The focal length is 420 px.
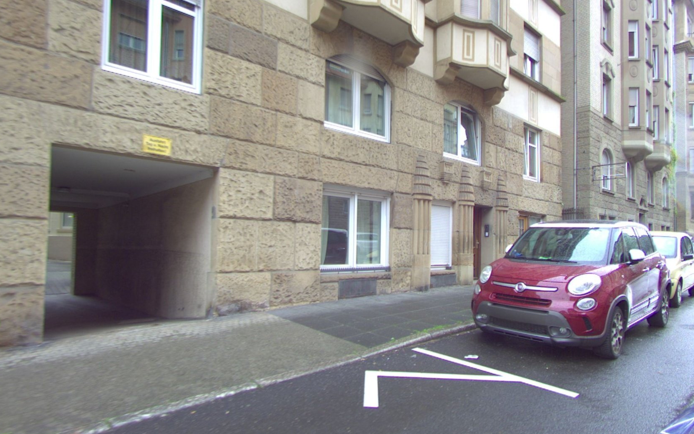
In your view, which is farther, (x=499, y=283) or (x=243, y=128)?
(x=243, y=128)

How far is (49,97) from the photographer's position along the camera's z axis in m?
5.09

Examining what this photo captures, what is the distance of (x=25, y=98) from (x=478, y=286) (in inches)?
244

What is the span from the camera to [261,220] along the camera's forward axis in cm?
703

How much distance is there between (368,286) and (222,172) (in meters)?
3.95

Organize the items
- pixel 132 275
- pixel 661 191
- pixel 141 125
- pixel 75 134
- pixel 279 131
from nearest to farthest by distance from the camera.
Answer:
1. pixel 75 134
2. pixel 141 125
3. pixel 279 131
4. pixel 132 275
5. pixel 661 191

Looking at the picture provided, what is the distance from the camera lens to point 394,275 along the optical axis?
9200 millimetres

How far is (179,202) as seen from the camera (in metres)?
7.86

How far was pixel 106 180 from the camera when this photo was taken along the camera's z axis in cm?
859

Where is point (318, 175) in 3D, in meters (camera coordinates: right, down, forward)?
(-0.54, -0.75, 7.84)

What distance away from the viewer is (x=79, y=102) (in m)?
5.30

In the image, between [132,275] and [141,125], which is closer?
[141,125]

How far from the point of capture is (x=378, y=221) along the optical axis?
9622mm

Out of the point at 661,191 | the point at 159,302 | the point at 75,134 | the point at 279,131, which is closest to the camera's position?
the point at 75,134

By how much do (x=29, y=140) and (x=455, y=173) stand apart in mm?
8856

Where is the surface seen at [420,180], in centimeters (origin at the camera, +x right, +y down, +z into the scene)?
(170, -81, 968)

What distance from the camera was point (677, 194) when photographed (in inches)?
1085

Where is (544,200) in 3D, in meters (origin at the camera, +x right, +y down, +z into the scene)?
(6.68, -0.53, 14.24)

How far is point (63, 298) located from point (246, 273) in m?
8.65

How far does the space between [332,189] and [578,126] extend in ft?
47.1

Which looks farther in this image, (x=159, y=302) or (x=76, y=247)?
(x=76, y=247)

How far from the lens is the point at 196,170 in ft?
23.7

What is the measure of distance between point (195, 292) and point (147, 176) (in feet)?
8.42
